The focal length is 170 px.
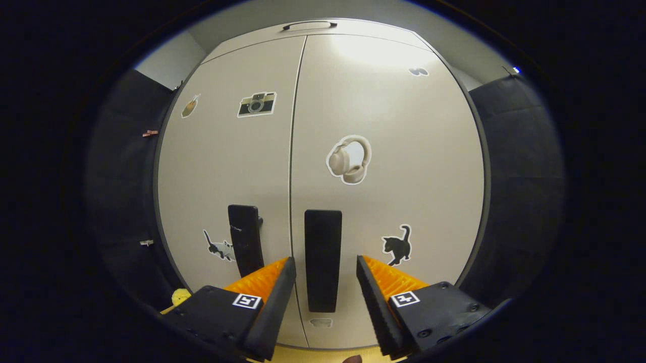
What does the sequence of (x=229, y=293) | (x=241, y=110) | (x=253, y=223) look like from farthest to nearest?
(x=241, y=110) > (x=253, y=223) > (x=229, y=293)

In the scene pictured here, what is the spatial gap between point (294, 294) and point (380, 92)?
30.9 centimetres

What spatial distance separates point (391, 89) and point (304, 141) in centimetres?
13.3

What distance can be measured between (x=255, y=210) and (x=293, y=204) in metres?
0.042

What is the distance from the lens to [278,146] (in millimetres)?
163

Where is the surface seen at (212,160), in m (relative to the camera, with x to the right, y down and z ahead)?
(-0.139, -0.035, 0.165)

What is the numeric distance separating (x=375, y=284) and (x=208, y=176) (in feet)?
0.703

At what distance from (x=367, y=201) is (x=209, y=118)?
23.8 cm

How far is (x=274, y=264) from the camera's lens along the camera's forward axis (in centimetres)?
12.5

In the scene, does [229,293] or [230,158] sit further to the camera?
[230,158]

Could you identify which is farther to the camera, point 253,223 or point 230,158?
point 230,158

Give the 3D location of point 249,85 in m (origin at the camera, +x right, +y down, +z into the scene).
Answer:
(-0.101, -0.154, 0.164)

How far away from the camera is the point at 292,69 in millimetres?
162

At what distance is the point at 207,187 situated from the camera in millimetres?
166

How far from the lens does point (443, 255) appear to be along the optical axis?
0.151 metres

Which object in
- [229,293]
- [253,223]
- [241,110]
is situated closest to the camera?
[229,293]

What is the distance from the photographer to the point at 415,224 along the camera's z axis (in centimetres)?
15.4

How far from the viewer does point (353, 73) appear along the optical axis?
15.8 cm

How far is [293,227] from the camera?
0.163m

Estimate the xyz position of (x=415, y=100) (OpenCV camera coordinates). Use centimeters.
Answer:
(11.5, -12.3, 15.4)

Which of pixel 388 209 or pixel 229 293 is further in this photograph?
pixel 388 209

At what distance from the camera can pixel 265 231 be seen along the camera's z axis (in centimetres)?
16.5

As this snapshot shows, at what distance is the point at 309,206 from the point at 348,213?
0.041m
